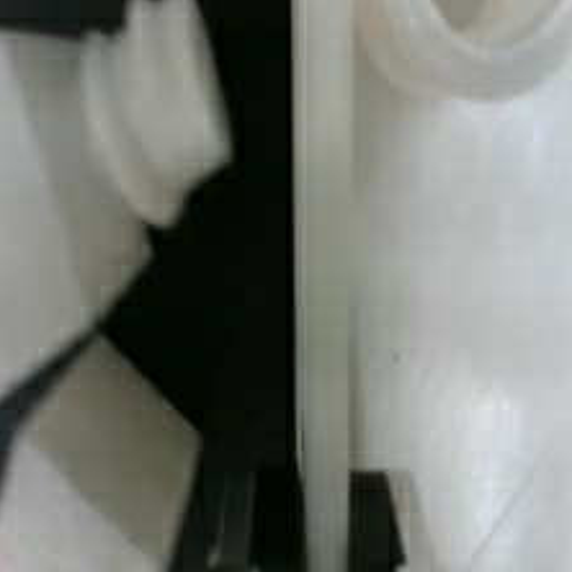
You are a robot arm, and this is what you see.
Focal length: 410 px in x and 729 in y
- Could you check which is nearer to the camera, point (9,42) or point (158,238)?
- point (9,42)
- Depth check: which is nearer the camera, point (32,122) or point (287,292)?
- point (32,122)
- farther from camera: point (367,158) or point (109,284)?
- point (367,158)
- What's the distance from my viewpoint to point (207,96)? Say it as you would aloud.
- three inches
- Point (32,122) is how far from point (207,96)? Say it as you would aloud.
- one inch
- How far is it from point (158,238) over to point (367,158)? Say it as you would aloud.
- two inches
